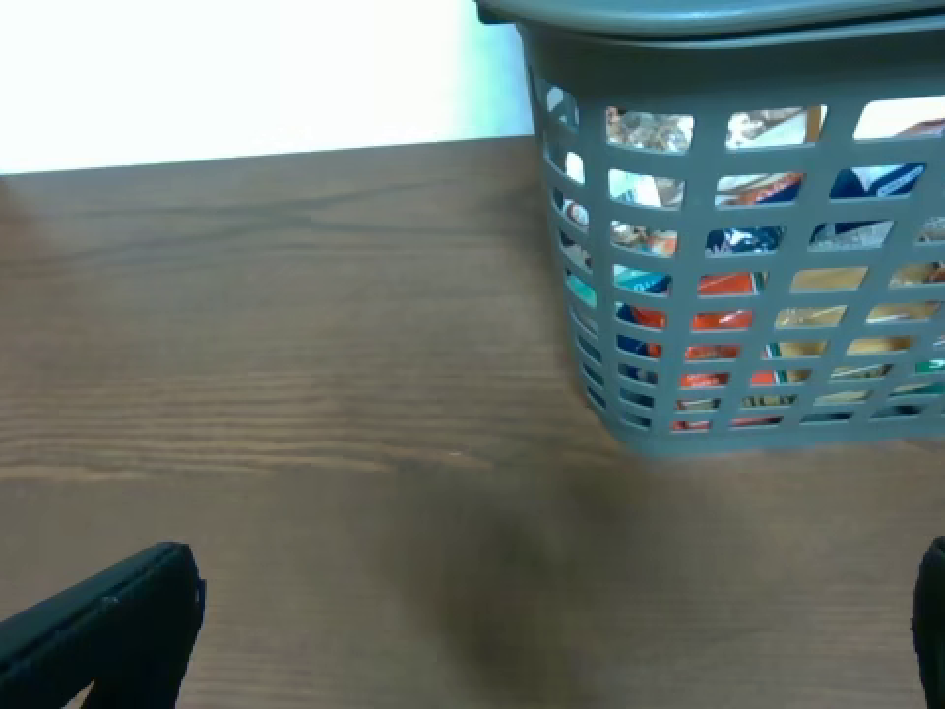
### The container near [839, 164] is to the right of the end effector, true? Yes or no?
yes

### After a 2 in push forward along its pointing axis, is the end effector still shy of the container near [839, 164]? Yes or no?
yes

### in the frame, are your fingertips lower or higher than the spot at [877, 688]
higher

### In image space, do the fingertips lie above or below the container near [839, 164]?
below

